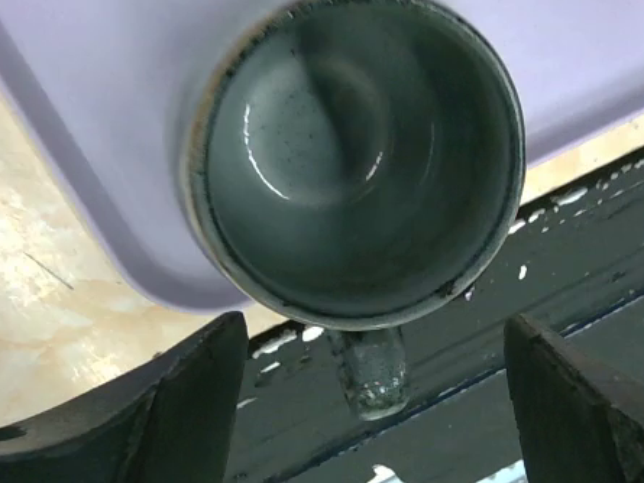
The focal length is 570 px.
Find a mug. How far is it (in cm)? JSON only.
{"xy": [353, 156], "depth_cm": 20.1}
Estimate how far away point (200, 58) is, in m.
0.19
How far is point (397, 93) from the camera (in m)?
0.18
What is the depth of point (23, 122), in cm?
18.2
